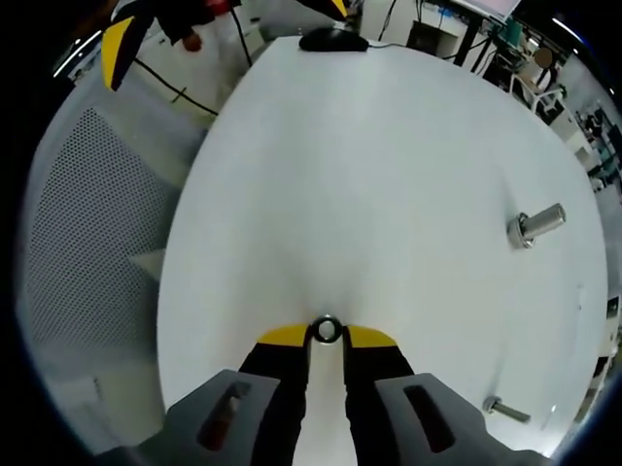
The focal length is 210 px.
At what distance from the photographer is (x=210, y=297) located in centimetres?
12.6

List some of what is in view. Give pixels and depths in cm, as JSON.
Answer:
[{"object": "small dark washer", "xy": [326, 329], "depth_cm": 11.9}]

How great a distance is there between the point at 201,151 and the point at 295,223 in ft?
0.401

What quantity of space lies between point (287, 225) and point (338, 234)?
1.40 inches

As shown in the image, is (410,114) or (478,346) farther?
(410,114)

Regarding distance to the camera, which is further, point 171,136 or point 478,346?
point 171,136

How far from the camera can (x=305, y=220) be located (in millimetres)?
141

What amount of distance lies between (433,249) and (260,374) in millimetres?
135

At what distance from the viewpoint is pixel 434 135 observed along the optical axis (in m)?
0.166

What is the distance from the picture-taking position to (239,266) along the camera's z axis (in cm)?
13.2

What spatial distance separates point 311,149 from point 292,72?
0.147m

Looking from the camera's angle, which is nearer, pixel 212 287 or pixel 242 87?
pixel 212 287

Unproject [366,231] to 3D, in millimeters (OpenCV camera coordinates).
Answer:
(33, -4, 138)

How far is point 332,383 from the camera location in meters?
0.110

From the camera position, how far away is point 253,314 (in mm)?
123

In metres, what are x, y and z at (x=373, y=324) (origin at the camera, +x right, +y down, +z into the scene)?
(0.035, 0.056, 0.121)

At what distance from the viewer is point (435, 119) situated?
17.4 cm

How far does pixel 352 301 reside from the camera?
126 millimetres
